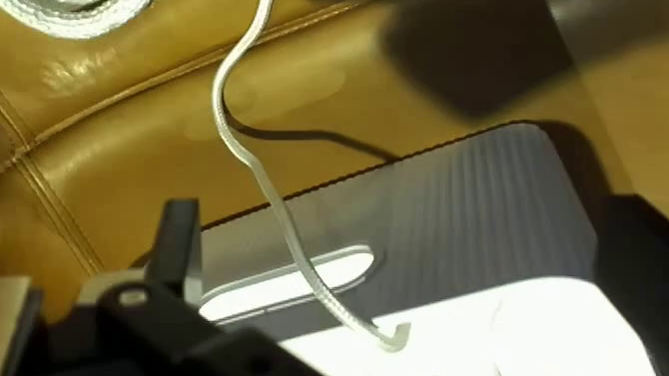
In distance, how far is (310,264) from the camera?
35.0 centimetres

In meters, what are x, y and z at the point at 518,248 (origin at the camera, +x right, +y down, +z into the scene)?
(0.072, 0.024, 0.300)

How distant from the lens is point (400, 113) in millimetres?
410

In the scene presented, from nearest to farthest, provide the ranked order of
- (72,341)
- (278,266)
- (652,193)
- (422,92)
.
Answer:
(72,341), (278,266), (422,92), (652,193)

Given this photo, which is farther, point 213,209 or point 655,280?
point 213,209

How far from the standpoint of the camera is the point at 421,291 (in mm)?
297

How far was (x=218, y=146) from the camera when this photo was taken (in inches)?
16.91

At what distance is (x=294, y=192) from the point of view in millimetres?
443

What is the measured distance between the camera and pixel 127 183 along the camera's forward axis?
0.446 metres

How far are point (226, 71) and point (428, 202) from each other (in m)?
0.134

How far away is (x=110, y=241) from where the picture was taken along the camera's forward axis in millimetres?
466

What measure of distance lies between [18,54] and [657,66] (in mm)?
348

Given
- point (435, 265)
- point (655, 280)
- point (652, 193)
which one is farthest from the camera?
point (652, 193)

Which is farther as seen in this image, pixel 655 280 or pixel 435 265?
pixel 435 265

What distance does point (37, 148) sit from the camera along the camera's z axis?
0.432 metres

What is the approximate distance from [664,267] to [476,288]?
0.151 m

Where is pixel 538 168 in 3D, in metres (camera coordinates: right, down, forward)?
(0.098, -0.010, 0.365)

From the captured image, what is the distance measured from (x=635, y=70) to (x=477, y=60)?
0.084 m

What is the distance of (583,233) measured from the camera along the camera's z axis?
0.312 metres

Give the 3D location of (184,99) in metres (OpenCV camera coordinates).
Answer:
(-0.087, -0.052, 0.416)

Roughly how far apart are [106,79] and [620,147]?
29.4 cm

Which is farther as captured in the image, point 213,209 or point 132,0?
point 213,209
